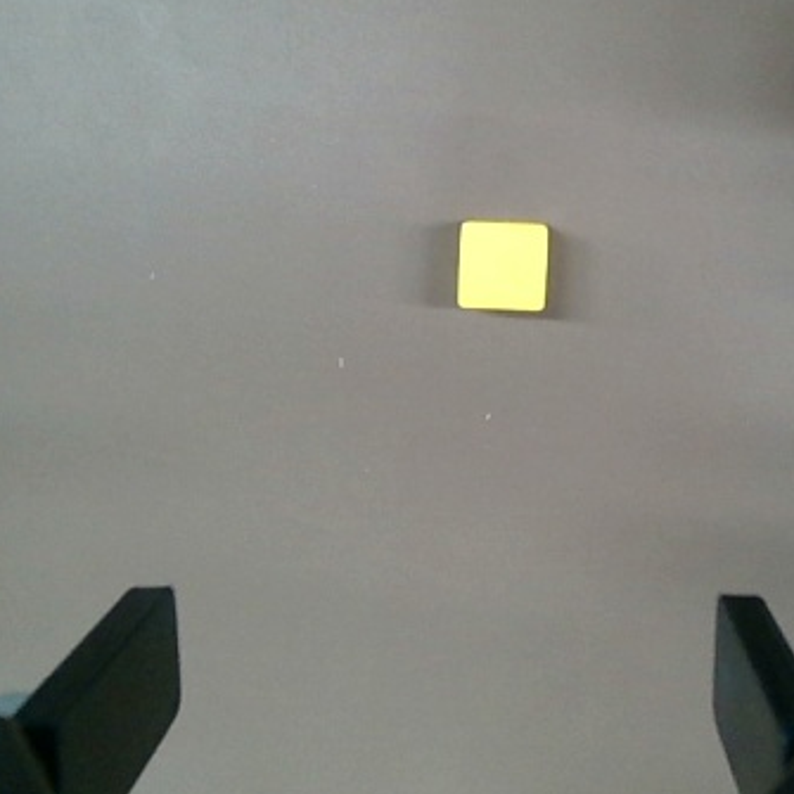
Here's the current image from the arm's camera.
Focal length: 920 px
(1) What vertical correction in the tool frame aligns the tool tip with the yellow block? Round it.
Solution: up 3 cm
